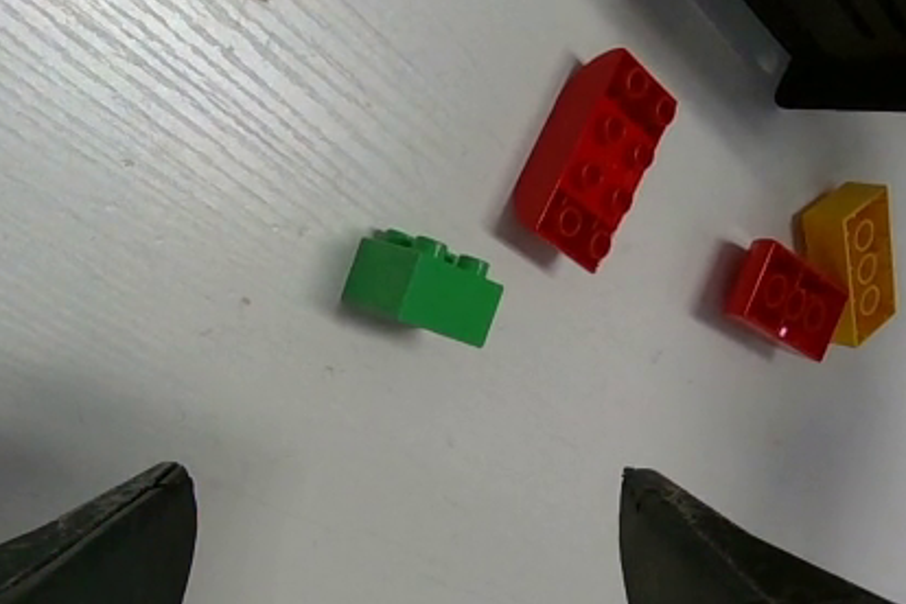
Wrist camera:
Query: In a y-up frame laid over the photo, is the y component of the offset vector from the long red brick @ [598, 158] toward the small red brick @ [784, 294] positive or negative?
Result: negative
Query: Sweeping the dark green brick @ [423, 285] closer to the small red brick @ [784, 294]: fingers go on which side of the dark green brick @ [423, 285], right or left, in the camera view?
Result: left
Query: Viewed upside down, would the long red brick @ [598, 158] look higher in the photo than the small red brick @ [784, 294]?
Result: no
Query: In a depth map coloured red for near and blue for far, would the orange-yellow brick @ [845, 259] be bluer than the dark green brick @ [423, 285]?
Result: yes
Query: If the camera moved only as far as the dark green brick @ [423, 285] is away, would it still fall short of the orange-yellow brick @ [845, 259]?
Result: yes
